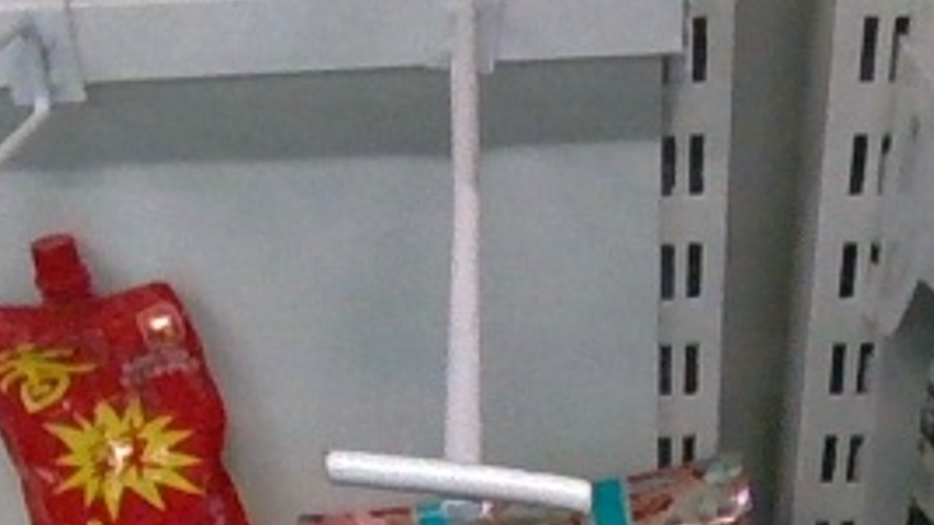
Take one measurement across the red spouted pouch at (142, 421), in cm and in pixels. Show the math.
True size ≈ 8.7 cm
Opposite edges: (15, 468), (218, 393)
Size in the image = √((218 − 15)² + (468 − 393)²) = 216 px
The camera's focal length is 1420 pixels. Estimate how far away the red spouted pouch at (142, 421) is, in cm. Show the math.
Distance from the camera = focal length × true size / size in the image = 1420 × 8.7 / 216 = 57.2 cm
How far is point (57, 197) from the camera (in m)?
0.53
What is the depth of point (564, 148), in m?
0.55
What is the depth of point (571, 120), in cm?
54.3
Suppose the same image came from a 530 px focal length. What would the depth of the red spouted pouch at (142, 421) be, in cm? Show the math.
Distance from the camera = focal length × true size / size in the image = 530 × 8.7 / 216 = 21.3 cm
